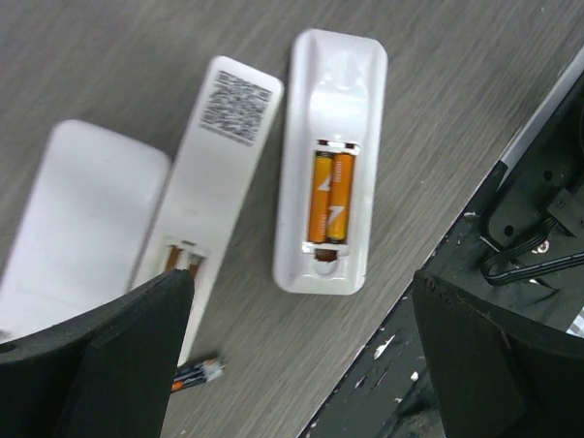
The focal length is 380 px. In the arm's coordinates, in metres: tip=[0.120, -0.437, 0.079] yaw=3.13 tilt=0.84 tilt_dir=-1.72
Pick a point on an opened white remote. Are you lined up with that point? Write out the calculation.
Opened white remote: at (334, 107)
Going straight down, the gripper lands at: (289, 266)
Error right in the image ≈ 0.021 m
Error up in the image ≈ 0.078 m
Image right, in the arm's axes = (cos(yaw), sin(yaw)) = (cos(3.13), sin(3.13)) = (-1.000, 0.012)
Image up, in the arm's axes = (-sin(yaw), cos(yaw)) = (-0.012, -1.000)
Move = error right × image right + error up × image up = 0.021 × (-1.000, 0.012) + 0.078 × (-0.012, -1.000) = (-0.022, -0.078) m
New position = tip + move = (0.120, -0.437) + (-0.022, -0.078) = (0.098, -0.515) m
Length of the move = √((-0.022)² + (-0.078)²) = 0.081 m
Lined up (within 0.02 m)? 0.081 ≥ 0.02, so no
